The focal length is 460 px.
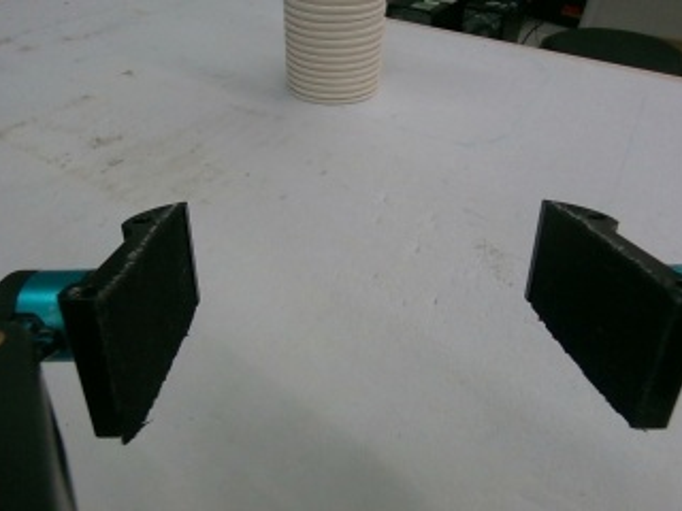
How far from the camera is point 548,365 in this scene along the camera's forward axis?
0.592ft

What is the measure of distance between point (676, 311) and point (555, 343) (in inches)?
4.82

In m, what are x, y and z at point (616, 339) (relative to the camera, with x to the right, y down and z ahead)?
(0.050, 0.015, 0.085)

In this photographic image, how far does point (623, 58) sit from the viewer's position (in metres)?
1.004

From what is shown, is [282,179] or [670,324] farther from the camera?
[282,179]

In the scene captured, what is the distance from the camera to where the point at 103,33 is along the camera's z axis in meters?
0.446

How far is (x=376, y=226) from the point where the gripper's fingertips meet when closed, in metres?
0.128

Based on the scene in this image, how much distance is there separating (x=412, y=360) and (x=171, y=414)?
90mm

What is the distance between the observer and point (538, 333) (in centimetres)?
19.1

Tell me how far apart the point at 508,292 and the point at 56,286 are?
0.178 m

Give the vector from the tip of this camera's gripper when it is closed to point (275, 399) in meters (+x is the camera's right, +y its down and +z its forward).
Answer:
(-0.029, 0.045, 0.053)

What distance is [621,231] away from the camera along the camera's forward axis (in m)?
0.240

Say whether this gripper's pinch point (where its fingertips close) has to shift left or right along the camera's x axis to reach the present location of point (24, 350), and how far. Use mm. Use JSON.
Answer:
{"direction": "left", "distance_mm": 49}

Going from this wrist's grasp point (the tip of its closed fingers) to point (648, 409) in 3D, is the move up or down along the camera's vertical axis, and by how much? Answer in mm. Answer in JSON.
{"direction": "down", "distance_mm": 19}

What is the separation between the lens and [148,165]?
275 mm

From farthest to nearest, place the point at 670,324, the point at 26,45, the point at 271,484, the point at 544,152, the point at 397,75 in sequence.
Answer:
the point at 26,45, the point at 397,75, the point at 544,152, the point at 271,484, the point at 670,324

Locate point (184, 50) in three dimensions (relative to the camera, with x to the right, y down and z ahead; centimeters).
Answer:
(-14.3, -18.7, 41.5)

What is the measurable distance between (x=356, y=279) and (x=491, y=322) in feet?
0.196

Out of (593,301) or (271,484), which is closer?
(593,301)

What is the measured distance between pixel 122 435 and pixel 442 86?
354mm

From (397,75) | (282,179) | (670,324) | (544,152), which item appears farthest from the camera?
(397,75)

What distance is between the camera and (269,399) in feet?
0.544

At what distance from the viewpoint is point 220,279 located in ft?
0.681

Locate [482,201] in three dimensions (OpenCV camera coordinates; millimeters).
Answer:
(77, -30, 257)

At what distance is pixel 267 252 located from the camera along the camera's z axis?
0.222m

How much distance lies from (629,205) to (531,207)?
2.16 inches

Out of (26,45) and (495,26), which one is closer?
(26,45)
